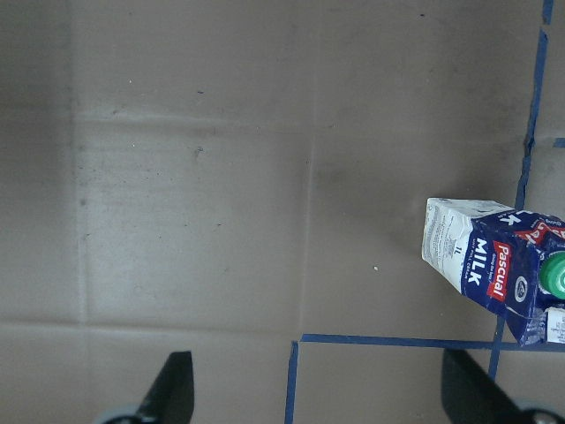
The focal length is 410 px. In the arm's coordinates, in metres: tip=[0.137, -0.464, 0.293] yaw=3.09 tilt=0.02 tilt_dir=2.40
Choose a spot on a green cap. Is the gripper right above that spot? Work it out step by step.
Green cap: pixel (552, 273)
Where the gripper would land: (294, 235)
Gap right in the image ≈ 0.165 m
Gap up in the image ≈ 0.003 m
Image right, in the arm's axes = (cos(yaw), sin(yaw)) = (cos(3.09), sin(3.09)) = (-0.999, 0.052)
Image up, in the arm's axes = (-sin(yaw), cos(yaw)) = (-0.052, -0.999)
Move = gap right × image right + gap up × image up = 0.165 × (-0.999, 0.052) + 0.003 × (-0.052, -0.999) = (-0.165, 0.006) m
New position = tip + move = (0.137, -0.464) + (-0.165, 0.006) = (-0.028, -0.458) m
Distance to move = √((-0.165)² + 0.006²) = 0.165 m
Lined up (within 0.02 m)? 0.165 ≥ 0.02, so no
